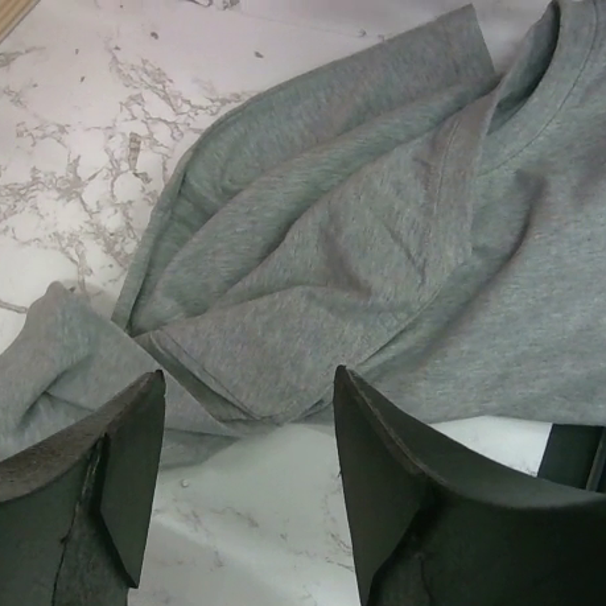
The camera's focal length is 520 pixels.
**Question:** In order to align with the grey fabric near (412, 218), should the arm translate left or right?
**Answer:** right

